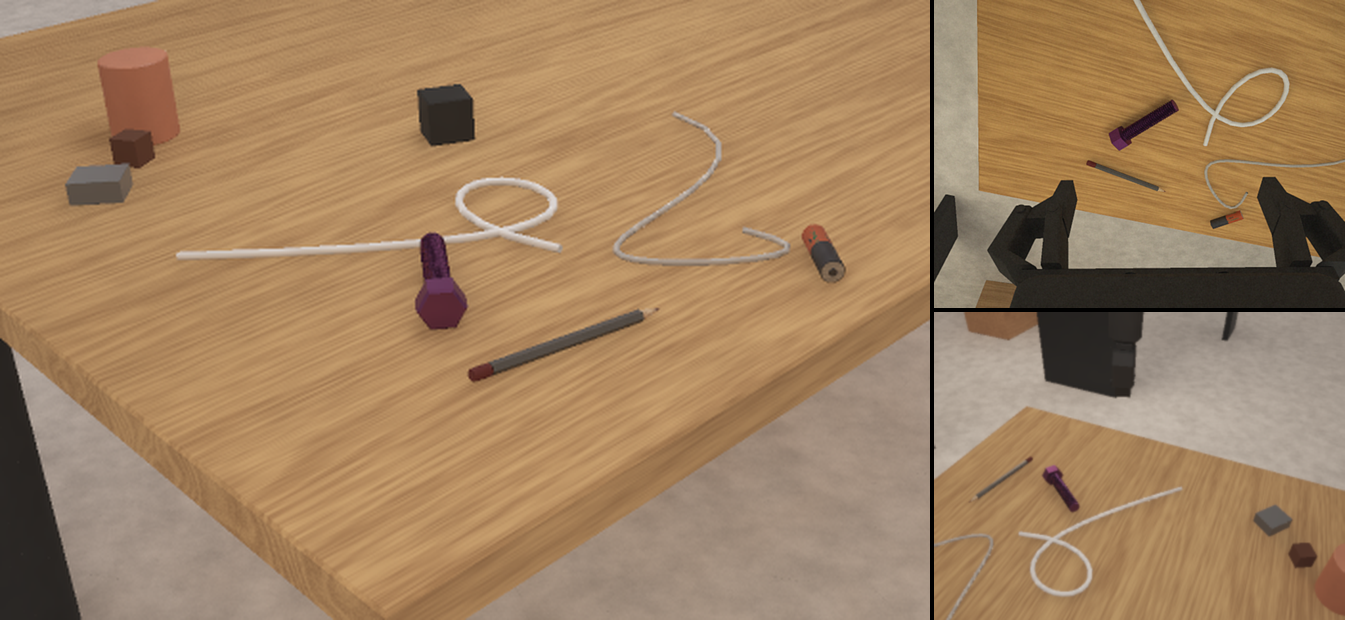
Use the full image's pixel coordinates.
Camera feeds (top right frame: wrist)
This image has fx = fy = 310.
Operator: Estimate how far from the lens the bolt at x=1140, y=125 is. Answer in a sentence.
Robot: The bolt at x=1140, y=125 has a depth from the camera of 36.4 cm.
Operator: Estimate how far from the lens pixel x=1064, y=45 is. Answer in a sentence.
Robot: Pixel x=1064, y=45 has a depth from the camera of 32.1 cm.
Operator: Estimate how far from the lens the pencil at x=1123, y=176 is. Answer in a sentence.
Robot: The pencil at x=1123, y=176 has a depth from the camera of 43.1 cm.
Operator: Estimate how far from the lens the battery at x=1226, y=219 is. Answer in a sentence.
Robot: The battery at x=1226, y=219 has a depth from the camera of 48.6 cm.
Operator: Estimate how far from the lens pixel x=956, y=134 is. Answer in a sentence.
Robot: Pixel x=956, y=134 has a depth from the camera of 113.2 cm.
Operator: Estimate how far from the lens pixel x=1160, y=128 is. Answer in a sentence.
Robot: Pixel x=1160, y=128 has a depth from the camera of 38.8 cm.
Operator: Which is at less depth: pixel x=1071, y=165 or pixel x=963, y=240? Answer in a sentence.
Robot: Comparing how far pixel x=1071, y=165 and pixel x=963, y=240 are from the camera, the nearer is pixel x=1071, y=165.
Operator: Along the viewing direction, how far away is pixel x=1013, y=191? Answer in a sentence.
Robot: Seen from the camera, pixel x=1013, y=191 lies at a depth of 45.8 cm.
